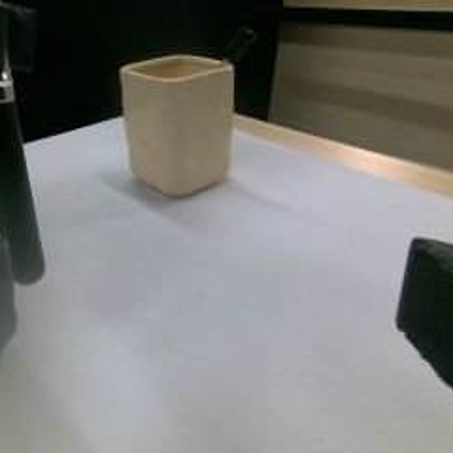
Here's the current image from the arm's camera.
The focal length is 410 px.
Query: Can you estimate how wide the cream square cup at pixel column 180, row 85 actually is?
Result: 95 mm
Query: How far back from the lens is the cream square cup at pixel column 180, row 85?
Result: 322 mm
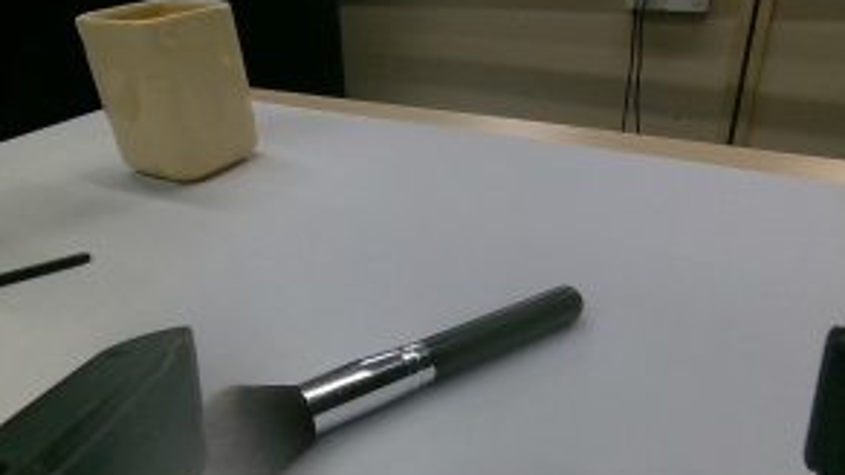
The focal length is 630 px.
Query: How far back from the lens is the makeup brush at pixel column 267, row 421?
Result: 211 mm
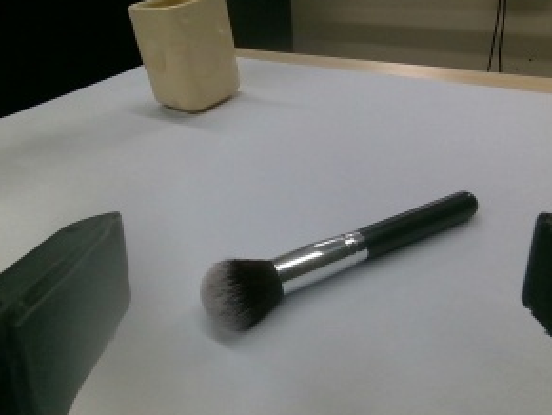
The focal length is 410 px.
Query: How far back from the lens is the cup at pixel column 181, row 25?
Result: 394 mm
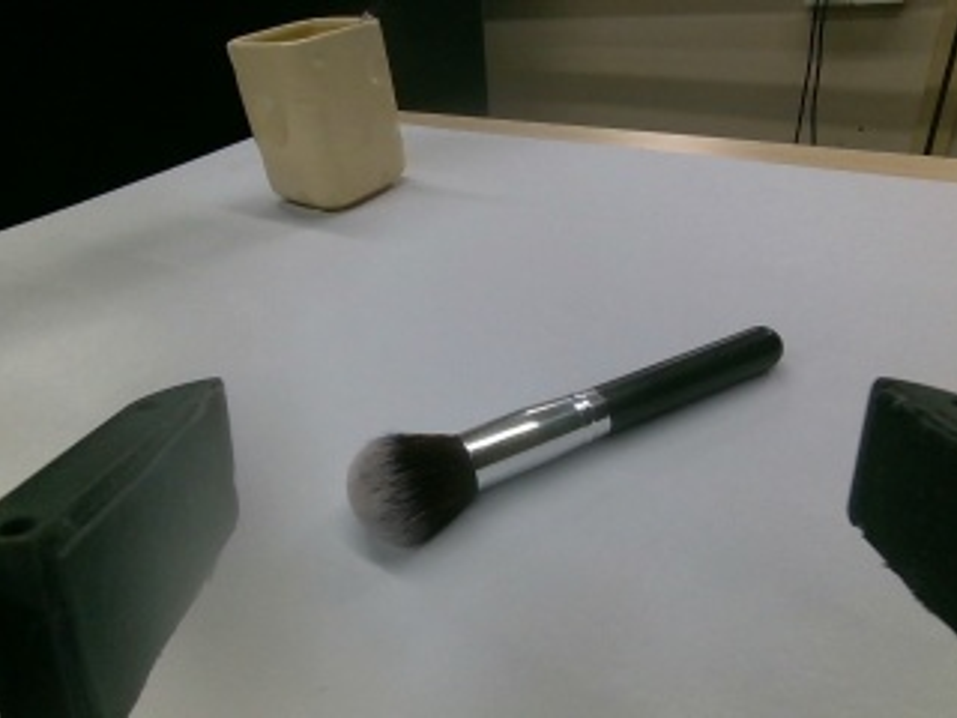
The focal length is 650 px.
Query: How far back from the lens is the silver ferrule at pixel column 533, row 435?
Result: 212 mm
